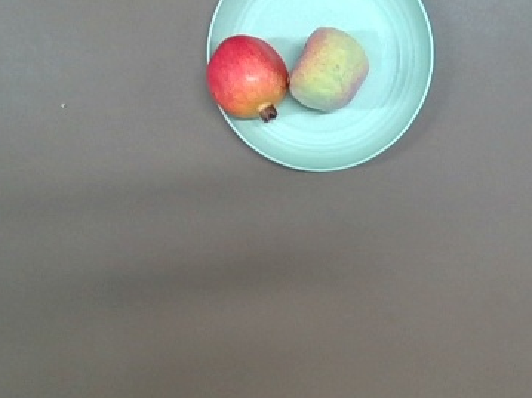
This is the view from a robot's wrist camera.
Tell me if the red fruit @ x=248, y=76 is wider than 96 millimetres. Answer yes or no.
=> no
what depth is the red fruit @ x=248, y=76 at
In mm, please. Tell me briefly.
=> About 518 millimetres from the camera.
